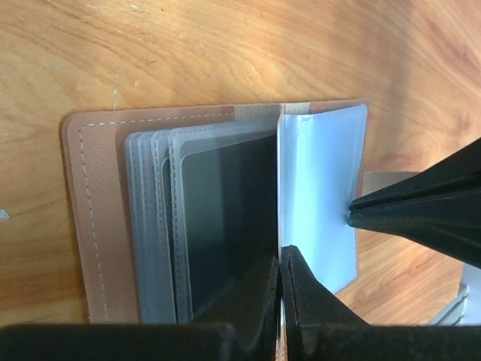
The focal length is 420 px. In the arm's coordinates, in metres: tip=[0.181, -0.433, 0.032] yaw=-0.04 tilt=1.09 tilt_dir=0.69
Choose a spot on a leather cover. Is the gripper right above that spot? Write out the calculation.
Leather cover: at (96, 130)
Where the gripper would land: (240, 243)
Offset right in the picture ~ -0.053 m
Offset up in the picture ~ 0.045 m
Picture right, in the arm's axes = (cos(yaw), sin(yaw)) = (cos(-0.04), sin(-0.04)) = (0.999, -0.040)
Picture up, in the arm's axes = (-sin(yaw), cos(yaw)) = (0.040, 0.999)
Move = offset right * picture right + offset up * picture up = -0.053 * (0.999, -0.040) + 0.045 * (0.040, 0.999) = (-0.051, 0.047) m
Target = tip + move = (0.181, -0.433) + (-0.051, 0.047) = (0.130, -0.386) m
Distance to move = sqrt((-0.051)**2 + 0.047**2) = 0.069 m
Lined up (within 0.02 m)? 0.069 >= 0.02, so no
